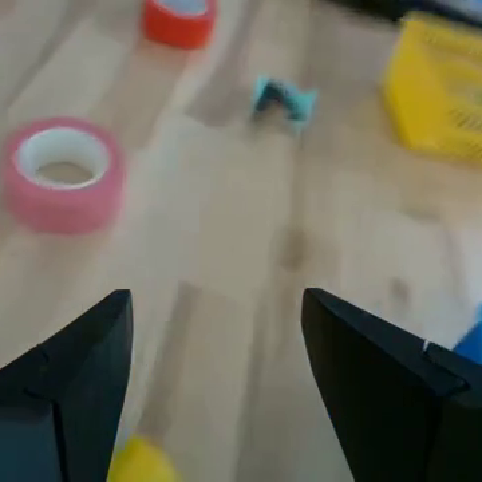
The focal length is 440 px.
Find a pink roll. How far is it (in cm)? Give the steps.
Location: (64, 208)
Opposite edges: (4, 176), (123, 176)
Apparent size = 123 - 4 = 119 px
Actual size ≈ 5.7 cm
Depth = focal length × actual size / apparent size = 440 × 5.7 / 119 = 21.1 cm
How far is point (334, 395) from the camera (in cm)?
9.9
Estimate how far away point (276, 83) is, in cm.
32.6
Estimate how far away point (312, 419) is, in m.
0.197
